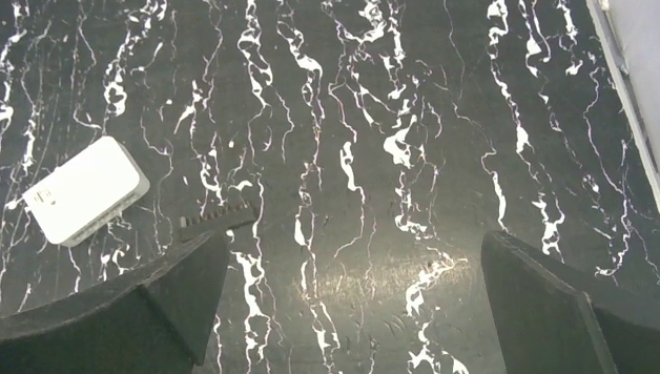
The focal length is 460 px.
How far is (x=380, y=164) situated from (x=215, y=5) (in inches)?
10.92

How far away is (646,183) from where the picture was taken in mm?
421

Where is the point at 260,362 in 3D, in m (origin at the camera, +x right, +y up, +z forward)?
(-0.062, -0.159, 0.417)

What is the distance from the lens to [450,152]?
1.488ft

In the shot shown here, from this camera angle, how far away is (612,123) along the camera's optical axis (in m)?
0.442

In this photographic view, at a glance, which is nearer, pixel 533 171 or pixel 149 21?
pixel 533 171

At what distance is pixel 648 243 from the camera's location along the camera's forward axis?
15.93 inches

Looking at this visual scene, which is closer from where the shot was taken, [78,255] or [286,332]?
[286,332]

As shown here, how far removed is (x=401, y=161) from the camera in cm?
45.7

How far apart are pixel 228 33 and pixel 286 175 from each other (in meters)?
0.190

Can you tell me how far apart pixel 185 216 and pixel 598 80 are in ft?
1.472

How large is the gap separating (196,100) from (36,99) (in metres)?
0.186

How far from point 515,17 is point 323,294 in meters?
0.364

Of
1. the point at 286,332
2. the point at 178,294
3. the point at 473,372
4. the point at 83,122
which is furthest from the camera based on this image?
the point at 83,122

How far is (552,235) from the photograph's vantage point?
0.418 meters

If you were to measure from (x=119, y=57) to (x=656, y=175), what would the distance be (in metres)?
0.587

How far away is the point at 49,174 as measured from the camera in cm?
47.2

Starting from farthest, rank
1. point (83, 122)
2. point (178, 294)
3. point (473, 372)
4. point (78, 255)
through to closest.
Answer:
point (83, 122), point (78, 255), point (473, 372), point (178, 294)

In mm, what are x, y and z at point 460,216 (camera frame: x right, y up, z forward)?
(127, -29, 433)

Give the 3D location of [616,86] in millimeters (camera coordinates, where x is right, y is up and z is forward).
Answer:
(299, 105, 453)

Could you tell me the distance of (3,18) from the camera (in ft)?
1.870

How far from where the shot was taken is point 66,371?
71 millimetres
